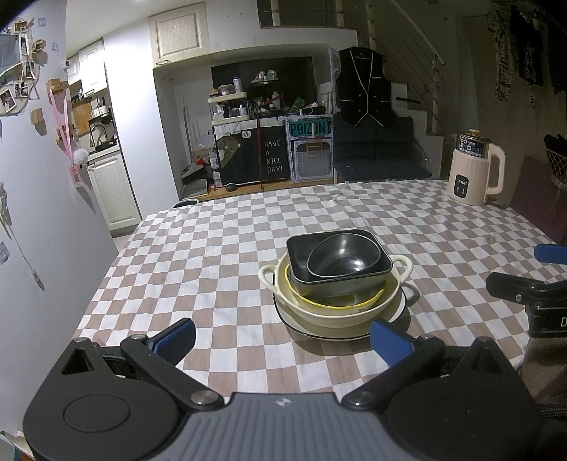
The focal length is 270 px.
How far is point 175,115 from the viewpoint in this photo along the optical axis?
6.898 ft

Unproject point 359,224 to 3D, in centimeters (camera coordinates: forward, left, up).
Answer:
(60.5, -18.1, 8.1)

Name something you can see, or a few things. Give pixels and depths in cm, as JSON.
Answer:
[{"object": "black square bowl", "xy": [333, 284], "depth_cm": 32.0}, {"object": "cream electric kettle", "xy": [475, 170], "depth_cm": 60.0}, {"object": "checkered tablecloth", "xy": [220, 255], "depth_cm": 54.8}, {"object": "small black rounded bowl", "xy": [342, 261], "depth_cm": 37.2}, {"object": "cream two-handled bowl", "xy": [340, 312], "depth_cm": 31.7}, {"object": "white plate", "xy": [397, 312], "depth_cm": 33.3}]

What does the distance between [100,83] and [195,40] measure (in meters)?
0.915

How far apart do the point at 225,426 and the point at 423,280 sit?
0.459 meters

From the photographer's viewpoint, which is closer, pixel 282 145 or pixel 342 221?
pixel 342 221

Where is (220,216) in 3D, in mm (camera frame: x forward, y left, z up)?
(709, 172, 117)

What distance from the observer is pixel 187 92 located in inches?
81.27

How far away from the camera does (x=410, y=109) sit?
76.23 inches

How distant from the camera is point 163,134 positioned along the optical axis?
73.84 inches

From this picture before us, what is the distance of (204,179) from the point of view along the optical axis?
7.886 ft

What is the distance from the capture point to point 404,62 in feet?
5.567

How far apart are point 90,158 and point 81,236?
5.066ft

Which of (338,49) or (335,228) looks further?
(338,49)

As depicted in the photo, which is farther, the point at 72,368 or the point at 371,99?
the point at 371,99

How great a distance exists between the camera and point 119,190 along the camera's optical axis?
211.4 centimetres

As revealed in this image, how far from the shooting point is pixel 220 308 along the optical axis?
0.419 m

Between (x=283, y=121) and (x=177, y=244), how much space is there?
1.816m
